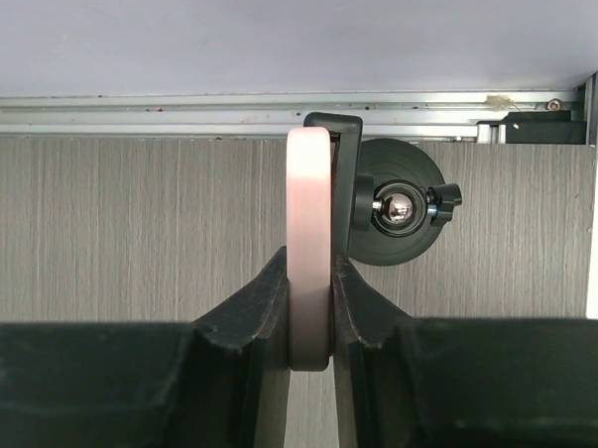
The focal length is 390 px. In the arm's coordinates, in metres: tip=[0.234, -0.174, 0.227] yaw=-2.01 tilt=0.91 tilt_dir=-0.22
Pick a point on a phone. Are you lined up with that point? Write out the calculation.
Phone: pixel (308, 248)
Going straight down, the gripper lands at: (372, 241)
Gap right in the picture ≈ 0.008 m (measured parallel to the ground, though from here the point appears left of the landing spot)
Gap up in the picture ≈ 0.008 m
Picture right, in the arm's axes = (cos(yaw), sin(yaw)) = (cos(-2.01), sin(-2.01)) = (-0.425, -0.905)
Picture up, in the arm's axes = (-sin(yaw), cos(yaw)) = (0.905, -0.425)
Move = gap right × picture right + gap up × picture up = 0.008 × (-0.425, -0.905) + 0.008 × (0.905, -0.425) = (0.004, -0.011) m
Goal = tip + move = (0.234, -0.174) + (0.004, -0.011) = (0.238, -0.185) m
Length of the move = √(0.004² + (-0.011)²) = 0.012 m
Lined up (within 0.02 m)? 0.012 < 0.02, so yes
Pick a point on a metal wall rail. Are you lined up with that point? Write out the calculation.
Metal wall rail: pixel (299, 107)
Going straight down, the gripper lands at: (372, 241)
Gap right in the picture ≈ -0.083 m
Gap up in the picture ≈ 0.132 m
Picture right, in the arm's axes = (cos(yaw), sin(yaw)) = (cos(-2.01), sin(-2.01)) = (-0.425, -0.905)
Picture up, in the arm's axes = (-sin(yaw), cos(yaw)) = (0.905, -0.425)
Move = gap right × picture right + gap up × picture up = -0.083 × (-0.425, -0.905) + 0.132 × (0.905, -0.425) = (0.155, 0.019) m
Goal = tip + move = (0.234, -0.174) + (0.155, 0.019) = (0.389, -0.155) m
Length of the move = √(0.155² + 0.019²) = 0.156 m
Lined up (within 0.02 m)? 0.156 ≥ 0.02, so no
